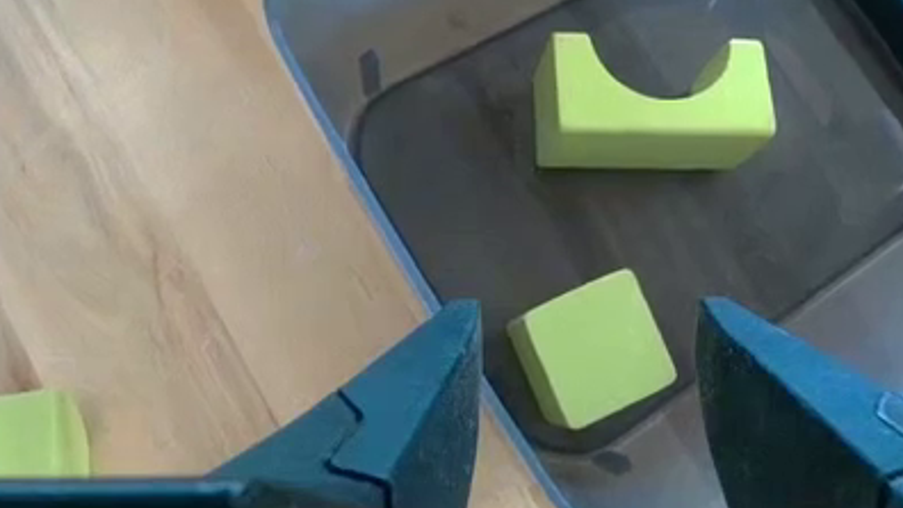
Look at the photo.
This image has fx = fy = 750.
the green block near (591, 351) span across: 34 mm
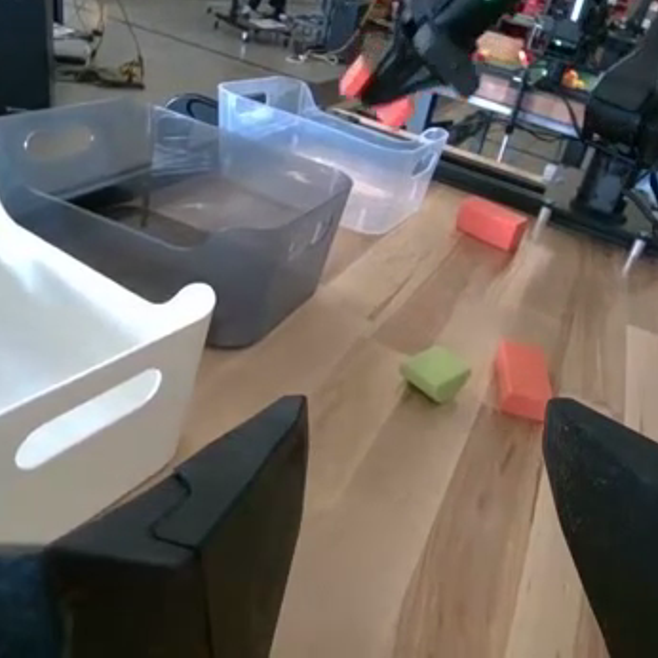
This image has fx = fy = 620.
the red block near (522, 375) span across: 34 mm
